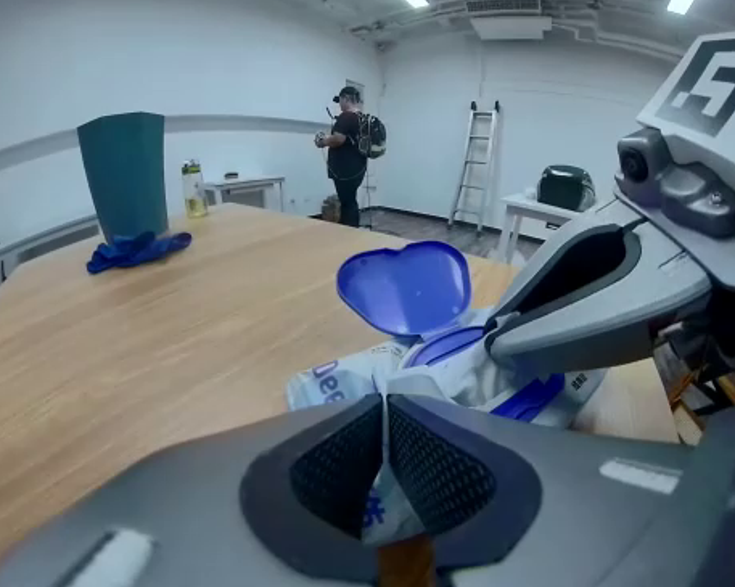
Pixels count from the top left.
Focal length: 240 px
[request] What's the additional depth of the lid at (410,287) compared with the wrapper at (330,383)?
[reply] 4.7 centimeters
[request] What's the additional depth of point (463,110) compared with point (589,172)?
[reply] 64.8 centimeters
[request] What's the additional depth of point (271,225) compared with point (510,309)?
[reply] 41.6 centimeters
